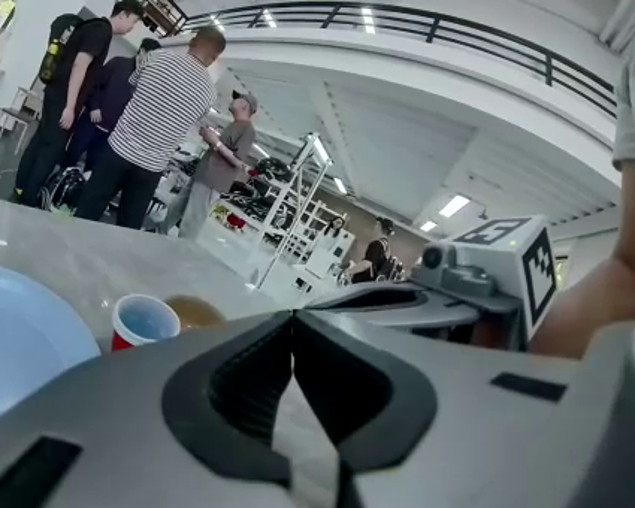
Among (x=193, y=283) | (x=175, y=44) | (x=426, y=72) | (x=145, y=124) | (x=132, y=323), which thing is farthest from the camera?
(x=175, y=44)

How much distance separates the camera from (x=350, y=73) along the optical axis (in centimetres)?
167.0

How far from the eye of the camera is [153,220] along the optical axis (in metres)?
2.504

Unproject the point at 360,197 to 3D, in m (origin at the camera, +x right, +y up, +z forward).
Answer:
(1.078, 1.341, 5.365)

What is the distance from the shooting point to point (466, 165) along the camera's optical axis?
99.86 inches

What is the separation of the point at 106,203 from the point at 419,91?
7.872 feet

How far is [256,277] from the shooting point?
2.203m

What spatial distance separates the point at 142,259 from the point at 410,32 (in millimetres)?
3029

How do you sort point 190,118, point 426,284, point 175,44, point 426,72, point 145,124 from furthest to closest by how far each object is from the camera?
1. point 175,44
2. point 426,72
3. point 190,118
4. point 145,124
5. point 426,284

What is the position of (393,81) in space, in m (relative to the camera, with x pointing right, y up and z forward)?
(0.709, 1.442, 1.543)

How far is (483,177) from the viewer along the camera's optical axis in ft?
8.827

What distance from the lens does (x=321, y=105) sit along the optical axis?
2.722 metres

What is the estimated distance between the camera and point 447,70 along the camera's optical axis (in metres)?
1.396

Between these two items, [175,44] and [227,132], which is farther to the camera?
[175,44]

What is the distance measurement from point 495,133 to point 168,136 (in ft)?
8.118

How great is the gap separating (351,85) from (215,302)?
231.6 cm

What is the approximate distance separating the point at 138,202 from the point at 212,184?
2.500 feet

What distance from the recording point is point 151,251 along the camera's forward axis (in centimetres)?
48.1

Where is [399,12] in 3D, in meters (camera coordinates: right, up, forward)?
(1.093, 2.724, 1.640)

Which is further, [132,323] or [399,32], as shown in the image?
[399,32]

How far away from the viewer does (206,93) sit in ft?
2.956

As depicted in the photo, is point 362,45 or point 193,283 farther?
point 362,45

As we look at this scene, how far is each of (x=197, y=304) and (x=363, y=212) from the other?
5307 mm
